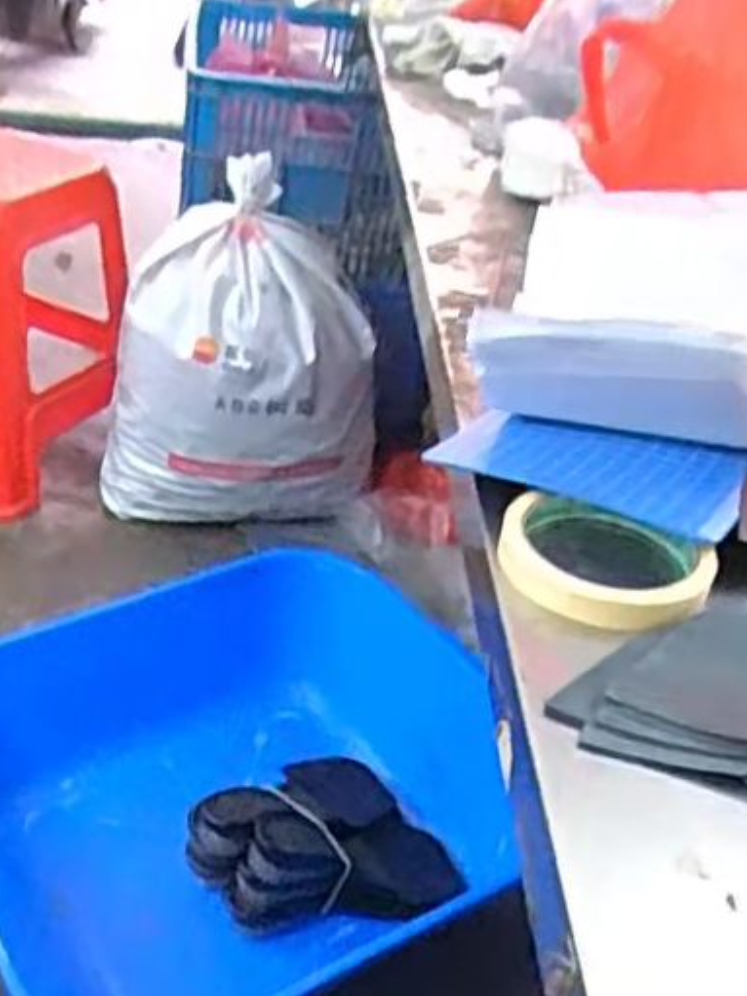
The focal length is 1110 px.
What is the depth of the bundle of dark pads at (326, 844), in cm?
115.8
